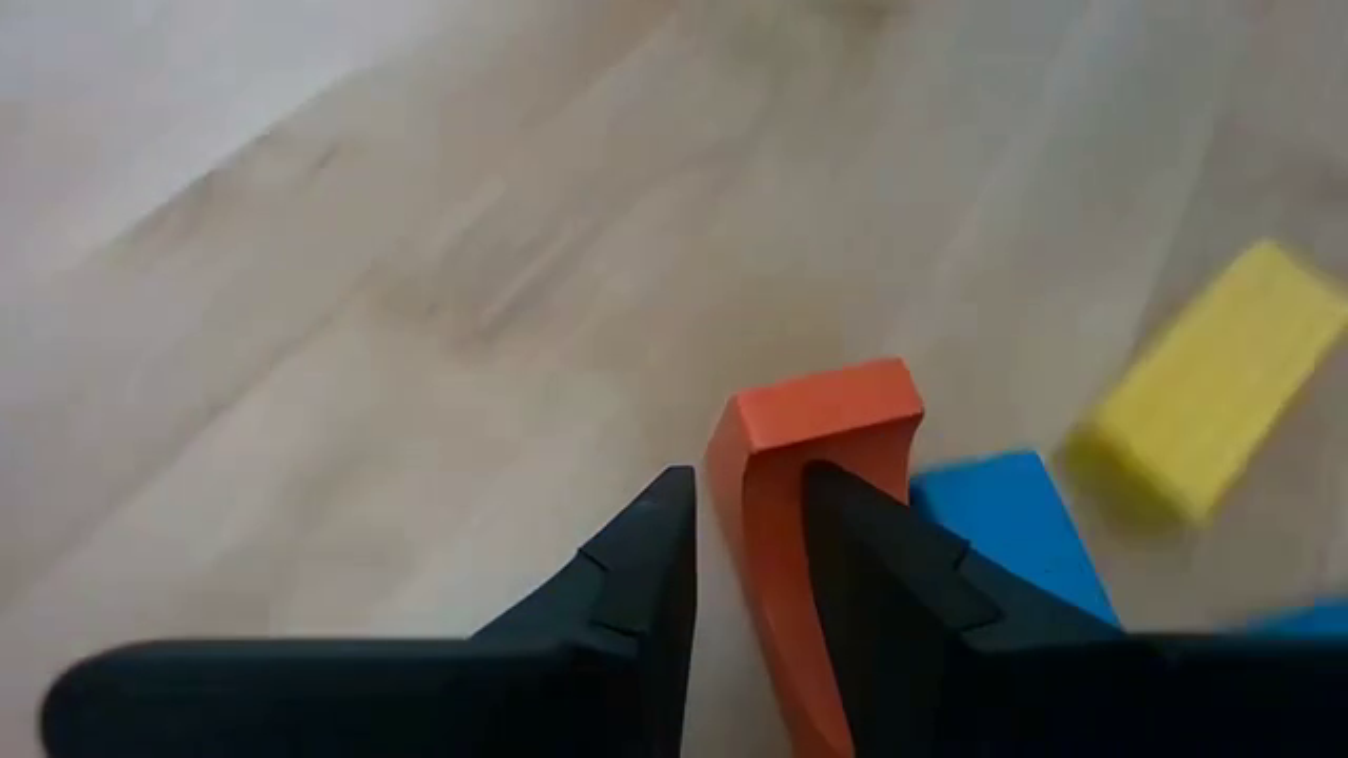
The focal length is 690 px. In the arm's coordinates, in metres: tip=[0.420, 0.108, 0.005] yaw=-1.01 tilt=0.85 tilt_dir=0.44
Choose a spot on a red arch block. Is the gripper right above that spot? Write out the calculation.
Red arch block: pixel (809, 449)
Going straight down, the gripper lands at: (742, 505)
Gap right in the picture: about 0.008 m
Gap up in the picture: about 0.005 m
Picture right, in the arm's axes = (cos(yaw), sin(yaw)) = (cos(-1.01), sin(-1.01)) = (0.532, -0.847)
Picture up, in the arm's axes = (-sin(yaw), cos(yaw)) = (0.847, 0.532)
Move = gap right * picture right + gap up * picture up = 0.008 * (0.532, -0.847) + 0.005 * (0.847, 0.532) = (0.008, -0.004) m
Goal = tip + move = (0.420, 0.108) + (0.008, -0.004) = (0.428, 0.104) m
Length of the move = sqrt(0.008^2 + (-0.004)^2) = 0.009 m
Lined up (within 0.02 m)? 0.009 < 0.02, so yes
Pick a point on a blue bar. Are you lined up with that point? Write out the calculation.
Blue bar: pixel (1018, 542)
Going straight down, the gripper lands at: (742, 505)
Gap right in the picture: about 0.043 m
Gap up in the picture: about -0.006 m
Picture right, in the arm's axes = (cos(yaw), sin(yaw)) = (cos(-1.01), sin(-1.01)) = (0.532, -0.847)
Picture up, in the arm's axes = (-sin(yaw), cos(yaw)) = (0.847, 0.532)
Move = gap right * picture right + gap up * picture up = 0.043 * (0.532, -0.847) + (-0.006) * (0.847, 0.532) = (0.018, -0.040) m
Goal = tip + move = (0.420, 0.108) + (0.018, -0.040) = (0.438, 0.068) m
Length of the move = sqrt(0.018^2 + (-0.040)^2) = 0.044 m
Lined up (within 0.02 m)? 0.044 >= 0.02, so no
